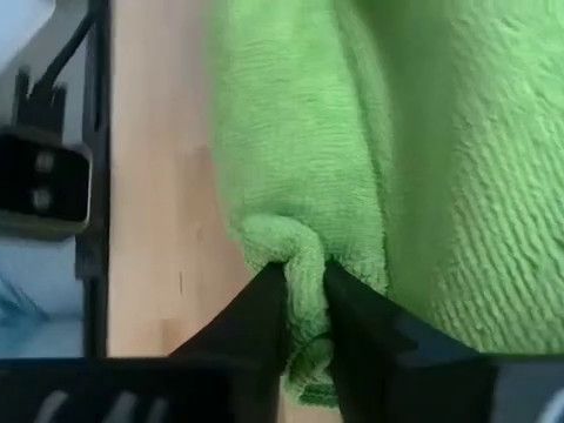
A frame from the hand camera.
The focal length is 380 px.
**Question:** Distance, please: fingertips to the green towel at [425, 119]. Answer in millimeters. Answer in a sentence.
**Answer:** It's 55 millimeters.

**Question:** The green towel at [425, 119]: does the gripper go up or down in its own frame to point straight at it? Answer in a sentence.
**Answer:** The gripper should go up.

